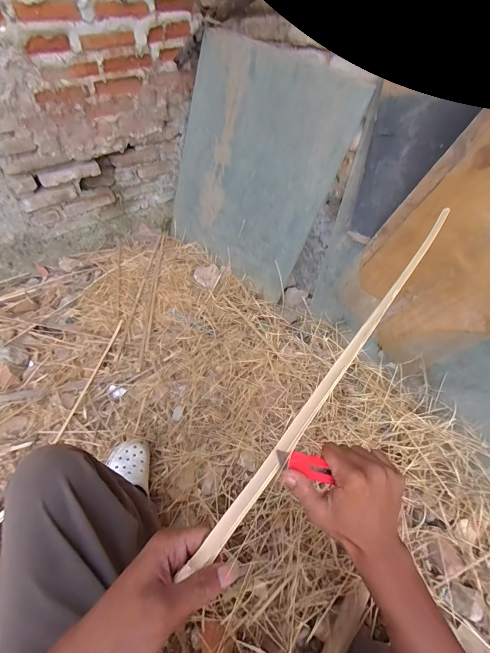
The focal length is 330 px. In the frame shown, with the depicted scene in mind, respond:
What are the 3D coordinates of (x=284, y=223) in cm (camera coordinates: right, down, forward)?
(13.9, -35.8, 114.1)

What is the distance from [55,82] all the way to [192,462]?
1.279m

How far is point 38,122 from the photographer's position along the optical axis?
111.1 cm

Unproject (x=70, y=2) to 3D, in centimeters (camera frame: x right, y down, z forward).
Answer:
(-52.6, -97.8, 98.8)

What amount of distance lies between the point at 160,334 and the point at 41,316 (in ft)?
1.492

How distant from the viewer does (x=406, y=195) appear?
2.785 feet

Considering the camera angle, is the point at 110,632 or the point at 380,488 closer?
the point at 110,632

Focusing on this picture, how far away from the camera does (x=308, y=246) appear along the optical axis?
123.4cm

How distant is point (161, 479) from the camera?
86.5cm

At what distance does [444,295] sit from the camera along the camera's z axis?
0.873 metres

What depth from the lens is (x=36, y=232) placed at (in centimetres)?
127.9

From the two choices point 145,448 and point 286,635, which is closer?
point 286,635

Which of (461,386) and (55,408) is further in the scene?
(55,408)

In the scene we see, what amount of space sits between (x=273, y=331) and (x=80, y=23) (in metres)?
1.151

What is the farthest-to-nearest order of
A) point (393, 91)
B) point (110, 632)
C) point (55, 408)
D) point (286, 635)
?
point (55, 408) > point (393, 91) > point (286, 635) > point (110, 632)

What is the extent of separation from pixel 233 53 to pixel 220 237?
1.957 feet

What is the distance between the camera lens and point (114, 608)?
24.5 cm

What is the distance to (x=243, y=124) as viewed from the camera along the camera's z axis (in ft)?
3.695

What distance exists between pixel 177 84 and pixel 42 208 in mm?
722

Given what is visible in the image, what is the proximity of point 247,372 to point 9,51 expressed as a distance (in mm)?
1200

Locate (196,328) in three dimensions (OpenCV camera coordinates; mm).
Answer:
(-171, 7, 1163)

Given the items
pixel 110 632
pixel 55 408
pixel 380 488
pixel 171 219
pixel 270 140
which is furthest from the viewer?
pixel 171 219

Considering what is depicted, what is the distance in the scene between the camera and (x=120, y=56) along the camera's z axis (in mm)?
1135
